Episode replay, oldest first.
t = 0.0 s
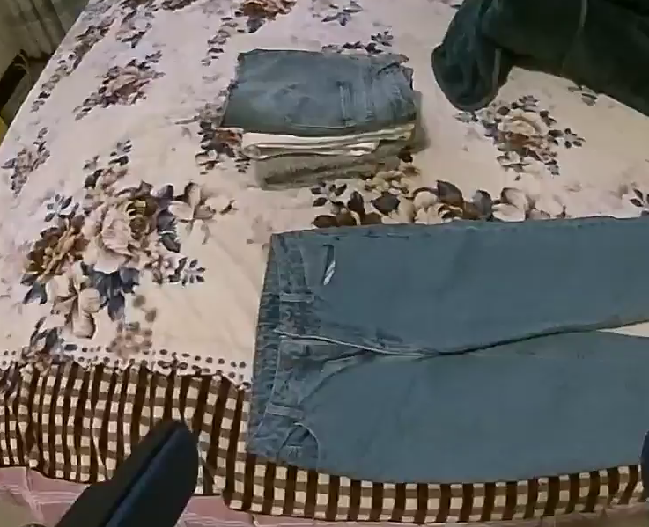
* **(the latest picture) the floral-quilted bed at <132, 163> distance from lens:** 1.02 meters
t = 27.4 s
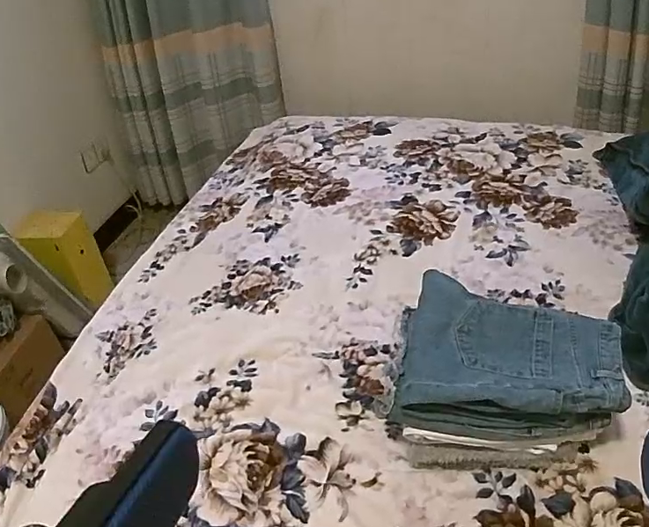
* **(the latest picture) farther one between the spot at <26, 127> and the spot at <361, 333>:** The spot at <26, 127>
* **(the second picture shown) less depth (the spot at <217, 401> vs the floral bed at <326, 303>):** The spot at <217, 401>
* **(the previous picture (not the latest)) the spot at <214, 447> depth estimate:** 0.72 meters
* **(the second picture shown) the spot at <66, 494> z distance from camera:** 0.77 meters
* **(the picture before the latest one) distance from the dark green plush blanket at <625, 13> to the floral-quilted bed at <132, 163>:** 1.02 meters
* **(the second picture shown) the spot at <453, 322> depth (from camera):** 0.74 meters
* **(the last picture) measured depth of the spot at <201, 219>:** 1.39 meters
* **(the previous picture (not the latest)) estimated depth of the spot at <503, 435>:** 0.66 meters
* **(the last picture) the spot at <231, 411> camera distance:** 0.87 meters
